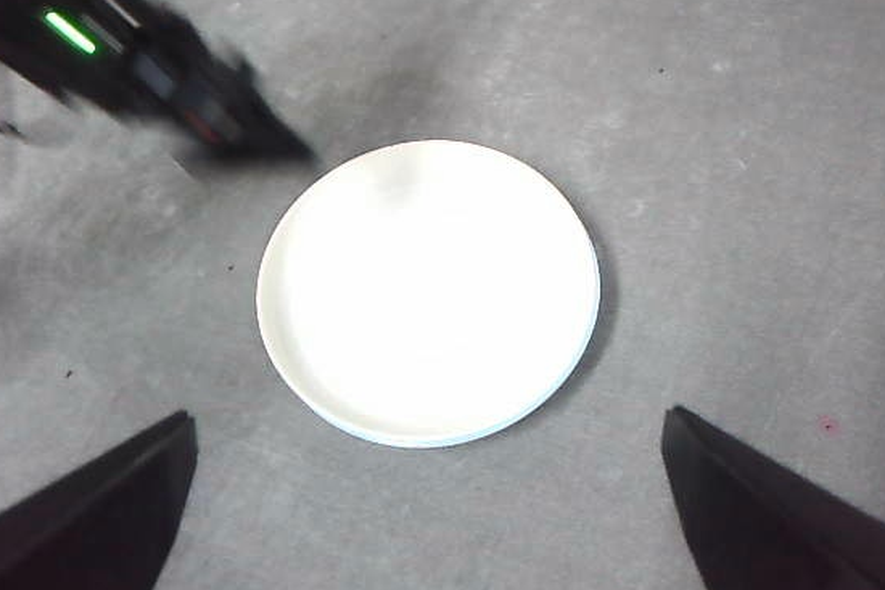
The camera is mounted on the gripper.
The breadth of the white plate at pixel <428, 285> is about 20.1 cm.
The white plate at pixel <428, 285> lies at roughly 45.9 cm from the camera.
